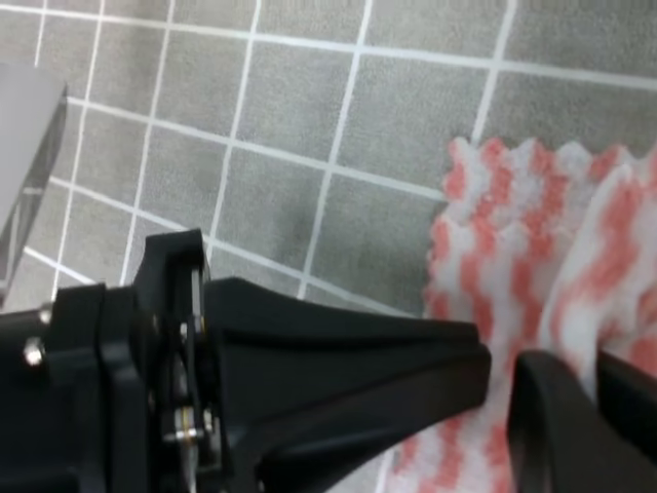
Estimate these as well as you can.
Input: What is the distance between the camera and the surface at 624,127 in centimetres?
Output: Depth: 16.0cm.
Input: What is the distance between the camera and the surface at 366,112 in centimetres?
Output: Depth: 20.4cm.
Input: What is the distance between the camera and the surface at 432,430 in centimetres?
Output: Depth: 18.1cm.
